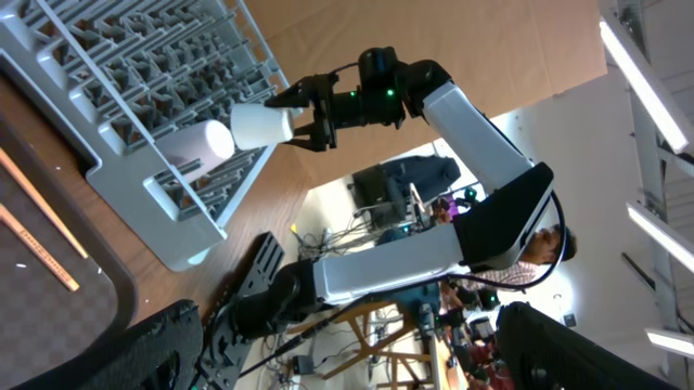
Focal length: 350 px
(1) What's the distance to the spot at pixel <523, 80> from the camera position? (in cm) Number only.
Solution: 82.7
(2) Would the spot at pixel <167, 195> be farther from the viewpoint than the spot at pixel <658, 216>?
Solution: No.
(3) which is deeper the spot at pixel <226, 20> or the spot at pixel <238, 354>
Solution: spot at pixel <226, 20>
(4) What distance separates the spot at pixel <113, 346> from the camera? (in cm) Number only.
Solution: 6.6
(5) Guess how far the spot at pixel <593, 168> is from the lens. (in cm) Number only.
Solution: 356.4
